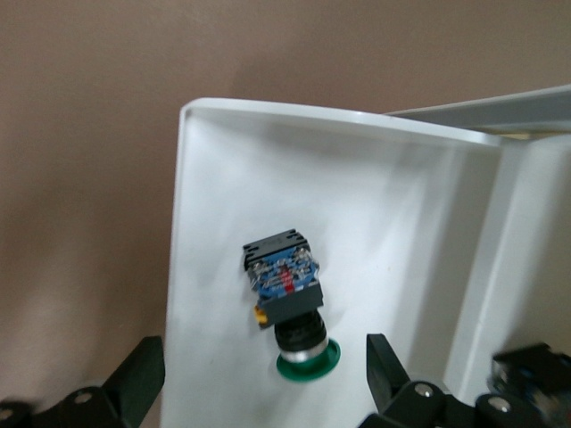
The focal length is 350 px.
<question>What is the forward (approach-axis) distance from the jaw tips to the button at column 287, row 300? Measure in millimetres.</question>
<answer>Around 21 millimetres to go.</answer>
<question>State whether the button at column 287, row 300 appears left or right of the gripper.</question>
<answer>Easy: right.</answer>
